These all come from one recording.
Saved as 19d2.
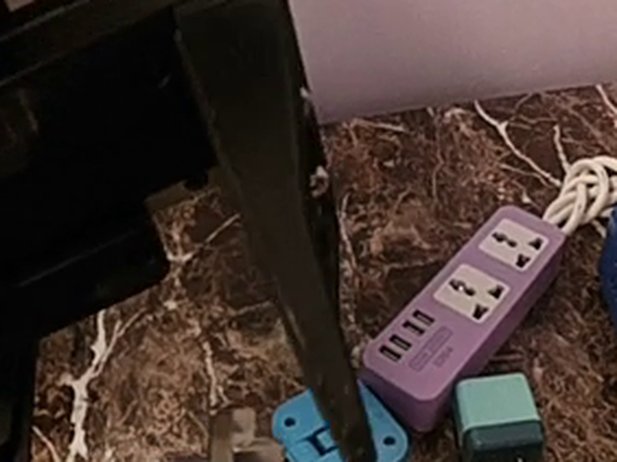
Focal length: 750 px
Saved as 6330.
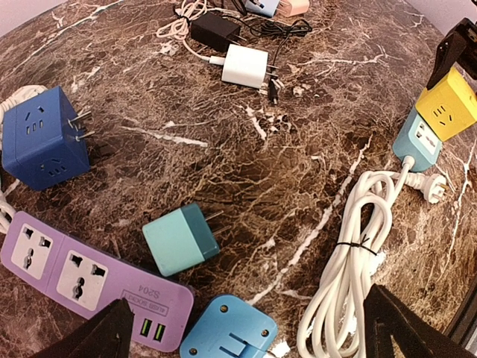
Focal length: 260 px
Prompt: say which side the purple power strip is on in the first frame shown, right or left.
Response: right

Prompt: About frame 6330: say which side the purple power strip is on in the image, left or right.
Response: left

